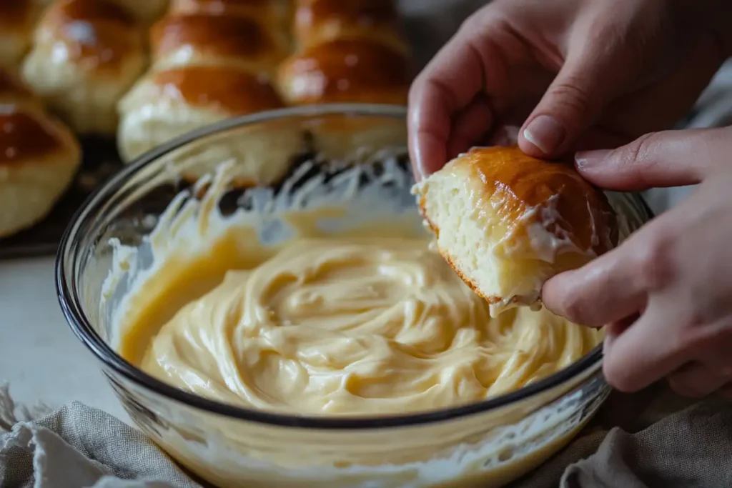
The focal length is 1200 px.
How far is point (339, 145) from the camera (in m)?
0.608
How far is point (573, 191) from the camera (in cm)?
43.9
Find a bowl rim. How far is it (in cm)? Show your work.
Location: (235, 411)
Opposite edges: (63, 236), (595, 371)
Apparent span = √((595 − 63)² + (371 − 236)²) = 549 px
Actual span ≈ 19.6 cm
Distance = focal length × actual span ÷ apparent span = 1200 × 19.6 ÷ 549 = 42.8 cm
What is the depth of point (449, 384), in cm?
46.6
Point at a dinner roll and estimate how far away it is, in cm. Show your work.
Location: (514, 221)
Opposite edges: (419, 204), (616, 239)
Apparent span = √((616 − 419)² + (239 − 204)²) = 200 px
Actual span ≈ 7.3 cm
Distance = focal length × actual span ÷ apparent span = 1200 × 7.3 ÷ 200 = 43.8 cm
